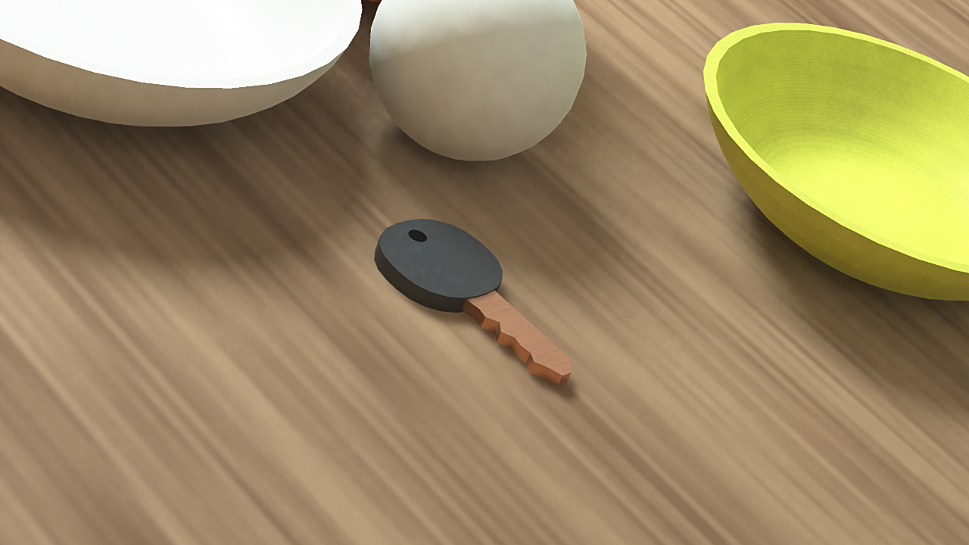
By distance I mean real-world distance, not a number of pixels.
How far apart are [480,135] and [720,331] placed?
0.210 ft

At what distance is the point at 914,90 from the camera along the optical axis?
1.819ft

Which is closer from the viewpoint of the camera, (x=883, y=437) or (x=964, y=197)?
(x=883, y=437)

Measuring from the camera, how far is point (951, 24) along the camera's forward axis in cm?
63.8

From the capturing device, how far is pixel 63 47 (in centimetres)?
47.1

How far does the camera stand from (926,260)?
47.5 centimetres

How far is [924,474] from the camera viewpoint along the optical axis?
0.46 meters

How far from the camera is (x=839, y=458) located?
451 mm

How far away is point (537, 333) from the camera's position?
44.5cm

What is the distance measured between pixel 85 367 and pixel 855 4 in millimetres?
300

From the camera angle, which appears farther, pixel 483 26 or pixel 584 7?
pixel 584 7

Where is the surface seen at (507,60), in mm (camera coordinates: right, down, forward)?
(5, -43, 464)

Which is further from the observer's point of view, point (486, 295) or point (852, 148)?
point (852, 148)

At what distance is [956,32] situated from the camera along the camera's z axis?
0.64m

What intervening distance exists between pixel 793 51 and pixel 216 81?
16.6 cm

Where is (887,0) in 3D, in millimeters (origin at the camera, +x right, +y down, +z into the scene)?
(112, -76, 637)

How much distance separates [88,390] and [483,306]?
0.286 ft
